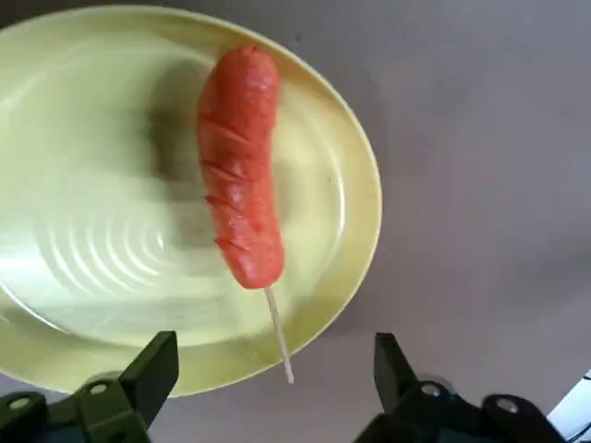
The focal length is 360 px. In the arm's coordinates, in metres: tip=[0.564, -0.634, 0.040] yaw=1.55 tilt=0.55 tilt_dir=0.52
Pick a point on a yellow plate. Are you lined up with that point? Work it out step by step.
Yellow plate: pixel (55, 365)
Going straight down, the gripper lands at: (266, 304)
Offset right in the picture: about -0.102 m
Offset up in the picture: about -0.020 m
Picture right, in the arm's axes = (cos(yaw), sin(yaw)) = (cos(1.55), sin(1.55)) = (0.021, 1.000)
Picture up, in the arm's axes = (-sin(yaw), cos(yaw)) = (-1.000, 0.021)
Move = offset right * picture right + offset up * picture up = -0.102 * (0.021, 1.000) + (-0.020) * (-1.000, 0.021) = (0.018, -0.102) m
Goal = tip + move = (0.564, -0.634) + (0.018, -0.102) = (0.582, -0.736) m
Length of the move = sqrt(0.018^2 + (-0.102)^2) = 0.104 m
Lined up (within 0.02 m)? 0.104 >= 0.02, so no
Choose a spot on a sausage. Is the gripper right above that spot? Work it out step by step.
Sausage: pixel (242, 166)
Going straight down, the gripper lands at: (266, 304)
Offset right in the picture: about -0.006 m
Offset up in the picture: about 0.078 m
Picture right, in the arm's axes = (cos(yaw), sin(yaw)) = (cos(1.55), sin(1.55)) = (0.021, 1.000)
Picture up, in the arm's axes = (-sin(yaw), cos(yaw)) = (-1.000, 0.021)
Move = offset right * picture right + offset up * picture up = -0.006 * (0.021, 1.000) + 0.078 * (-1.000, 0.021) = (-0.078, -0.004) m
Goal = tip + move = (0.564, -0.634) + (-0.078, -0.004) = (0.486, -0.638) m
Length of the move = sqrt((-0.078)^2 + (-0.004)^2) = 0.078 m
Lined up (within 0.02 m)? 0.078 >= 0.02, so no
